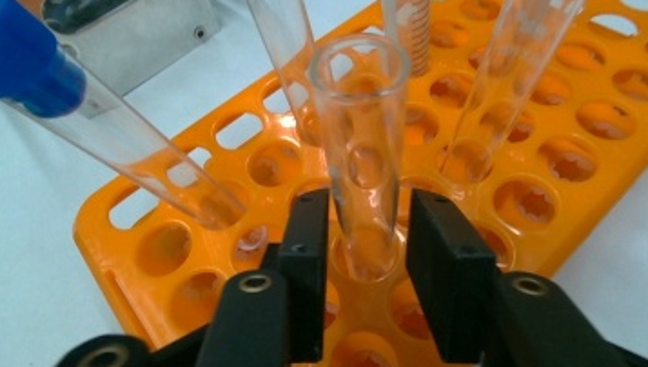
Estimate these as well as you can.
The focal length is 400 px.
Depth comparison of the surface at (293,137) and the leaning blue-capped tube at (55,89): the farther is the surface at (293,137).
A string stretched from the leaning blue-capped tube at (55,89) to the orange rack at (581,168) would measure 5.7 inches.
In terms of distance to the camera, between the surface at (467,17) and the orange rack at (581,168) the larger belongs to the surface at (467,17).
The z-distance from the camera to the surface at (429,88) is 5.8 inches.
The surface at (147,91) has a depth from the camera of 9.4 inches.
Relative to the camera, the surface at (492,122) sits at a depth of 4.2 inches.
